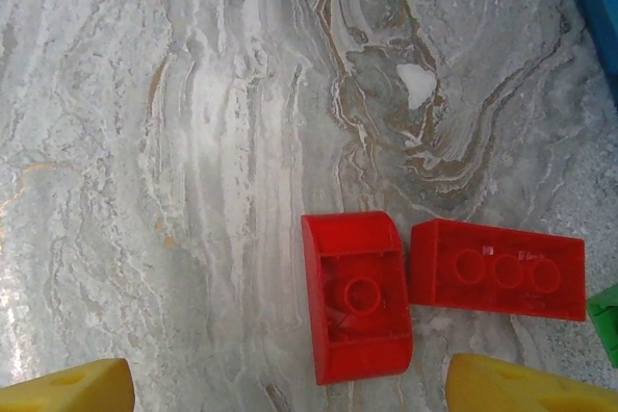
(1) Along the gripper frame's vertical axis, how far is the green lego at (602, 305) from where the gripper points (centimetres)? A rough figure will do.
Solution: down 3
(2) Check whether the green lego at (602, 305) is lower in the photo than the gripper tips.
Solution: no
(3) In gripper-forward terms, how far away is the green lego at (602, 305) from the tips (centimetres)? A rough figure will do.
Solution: 7
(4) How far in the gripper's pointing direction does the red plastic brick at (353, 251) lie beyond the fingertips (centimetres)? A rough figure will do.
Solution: 5
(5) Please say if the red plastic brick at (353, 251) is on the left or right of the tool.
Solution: right
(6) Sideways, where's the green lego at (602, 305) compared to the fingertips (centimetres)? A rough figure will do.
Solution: right 14
